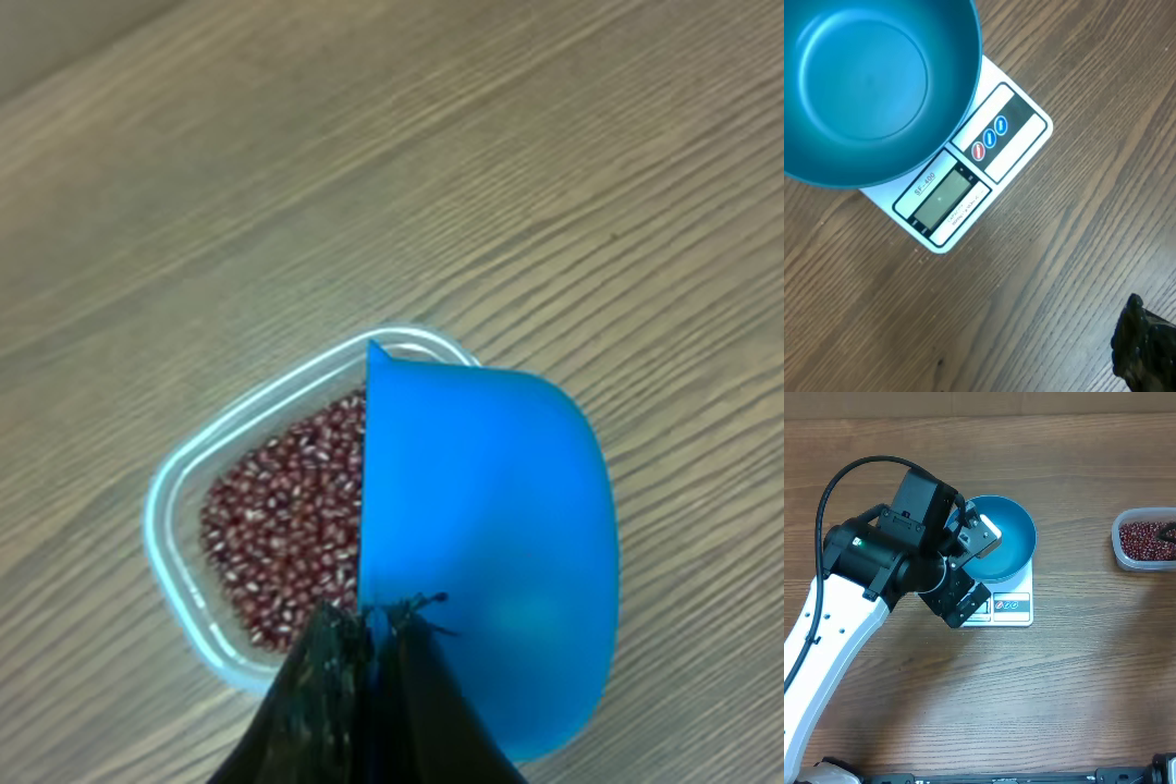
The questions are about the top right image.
Input: Give me the side offset to the scale at (973,173), measured from the fingertips. Report lengths in m. Number only. Count right as positive.
Output: 0.018
Input: What is the depth gap between the gripper fingertips and the bowl at (844,81), along the approach direction only (m)? Number only.
Output: 0.216
Input: Is the bowl at (844,81) on the left or right of the gripper as seen in the photo?
Output: left
Input: the depth at the scale at (973,173) (m)? Number only.
Output: 0.298
Input: up or down, tool frame, gripper line to the bowl at (844,81), how far
Report lengths in m. Number only. Count down as positive.
Output: -0.032
